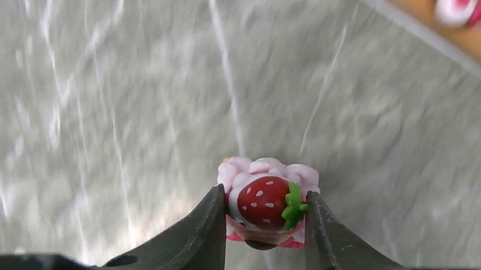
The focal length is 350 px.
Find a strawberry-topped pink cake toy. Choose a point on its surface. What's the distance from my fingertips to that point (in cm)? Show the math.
Where the fingertips would meet: pixel (270, 198), depth ≈ 14.9 cm
Strawberry-topped pink cake toy: pixel (266, 191), depth ≈ 13.7 cm
Forward = object depth − fingertip depth = 13.7 − 14.9 = -1.2 cm
Right of the fingertips ≈ -0.1 cm
Down from the fingertips ≈ -0.4 cm
Distance = √(forward² + right² + down²) = √((-1.2)² + (-0.1)² + (-0.4)²) = 1.3 cm
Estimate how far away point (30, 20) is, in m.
0.220
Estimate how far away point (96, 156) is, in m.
0.211
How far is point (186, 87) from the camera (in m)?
0.221
